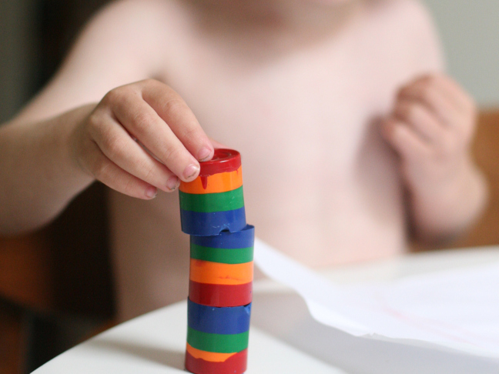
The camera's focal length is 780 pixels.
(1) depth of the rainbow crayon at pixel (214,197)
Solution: 13.0 in
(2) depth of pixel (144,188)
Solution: 14.1 in
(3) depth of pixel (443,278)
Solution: 18.7 in
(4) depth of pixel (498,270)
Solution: 19.0 in
